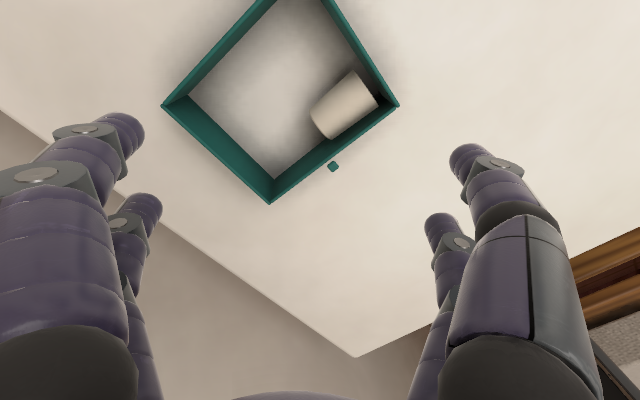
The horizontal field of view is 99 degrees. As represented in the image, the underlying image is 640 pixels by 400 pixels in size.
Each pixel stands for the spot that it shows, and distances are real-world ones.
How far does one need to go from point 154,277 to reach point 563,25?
640 millimetres

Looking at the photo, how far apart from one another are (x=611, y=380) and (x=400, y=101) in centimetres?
83.9

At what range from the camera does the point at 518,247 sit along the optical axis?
6.6cm

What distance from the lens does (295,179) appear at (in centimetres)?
29.6

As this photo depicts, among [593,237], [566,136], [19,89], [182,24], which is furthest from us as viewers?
[593,237]

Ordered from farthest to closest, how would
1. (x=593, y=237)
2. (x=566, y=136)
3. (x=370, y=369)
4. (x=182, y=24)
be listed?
(x=370, y=369) → (x=593, y=237) → (x=566, y=136) → (x=182, y=24)

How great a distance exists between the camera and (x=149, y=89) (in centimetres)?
28.9

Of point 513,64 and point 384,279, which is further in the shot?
point 384,279

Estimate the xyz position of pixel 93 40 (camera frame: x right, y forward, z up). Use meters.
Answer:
(-0.218, 0.264, 0.153)

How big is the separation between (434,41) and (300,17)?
0.444ft

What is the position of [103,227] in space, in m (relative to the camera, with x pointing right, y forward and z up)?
(-0.053, 0.068, -0.007)

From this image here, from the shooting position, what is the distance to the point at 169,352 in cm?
42.1

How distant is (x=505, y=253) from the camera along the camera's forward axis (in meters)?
0.065

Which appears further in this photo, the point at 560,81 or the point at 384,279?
the point at 384,279

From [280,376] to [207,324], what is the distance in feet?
0.644

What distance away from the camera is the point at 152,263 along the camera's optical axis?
48.2 cm

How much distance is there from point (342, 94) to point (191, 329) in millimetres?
453

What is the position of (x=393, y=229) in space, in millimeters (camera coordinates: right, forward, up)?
(107, 400, -43)

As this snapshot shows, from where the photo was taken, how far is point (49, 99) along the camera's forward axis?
0.951 ft

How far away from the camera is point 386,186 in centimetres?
36.2

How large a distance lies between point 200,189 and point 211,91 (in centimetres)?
12.5

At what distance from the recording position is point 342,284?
457 millimetres

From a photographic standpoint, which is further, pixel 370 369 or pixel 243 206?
pixel 370 369
